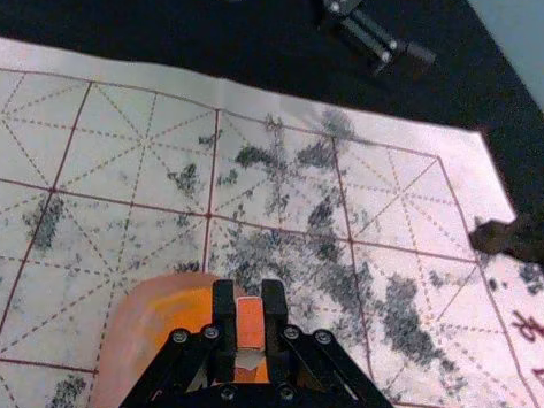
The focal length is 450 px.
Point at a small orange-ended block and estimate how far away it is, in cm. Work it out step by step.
Pixel: (250, 315)
Edge pixels: (249, 296), (251, 348)
Size in pixels = sqrt((251 - 249)^2 + (348 - 296)^2) = 52 px
Real size: about 1.7 cm
Depth = focal length * real size / size in pixels = 450 * 1.7 / 52 = 14.7 cm
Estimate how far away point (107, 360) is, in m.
0.217
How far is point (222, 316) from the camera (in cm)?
15.1
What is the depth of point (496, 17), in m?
0.578
